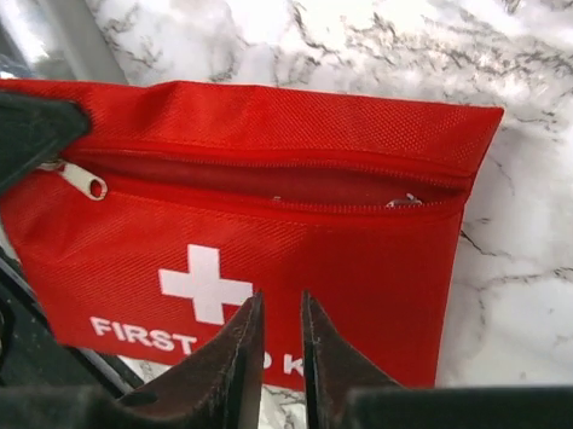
**Question:** How far is it from the surface at (x=525, y=16) over to the surface at (x=36, y=99) (inches)?
**Answer:** 7.1

**Question:** Determine the distance from the surface at (x=426, y=132) to the surface at (x=291, y=401). (in inches)
**Answer:** 6.4

**Question:** Depth of the surface at (x=291, y=401) from the viewer (inches)?
**Answer:** 9.7

**Question:** How far from the surface at (x=258, y=332) is the surface at (x=213, y=236) (inches)?
**Answer:** 1.8

**Question:** 10 inches: is the surface at (x=525, y=16) farther than that from the camera? Yes or no?
**Answer:** no

